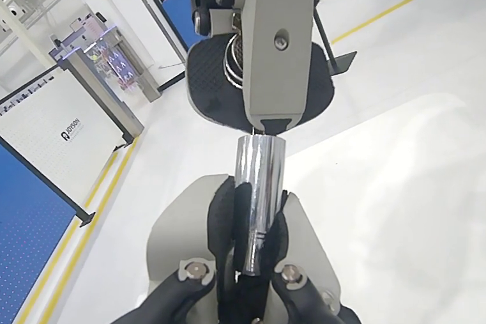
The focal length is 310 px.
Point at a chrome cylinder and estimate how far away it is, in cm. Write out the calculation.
Location: (260, 154)
Endpoints: (251, 275), (262, 134)
Apparent span = sqrt((262 - 251)**2 + (275 - 134)**2) = 141 px
True span ~ 5.1 cm
Distance = focal length * true span / apparent span = 310 * 5.1 / 141 = 11.2 cm
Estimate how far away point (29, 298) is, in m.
2.136
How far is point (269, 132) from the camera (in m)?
0.112
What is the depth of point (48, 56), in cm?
489.6
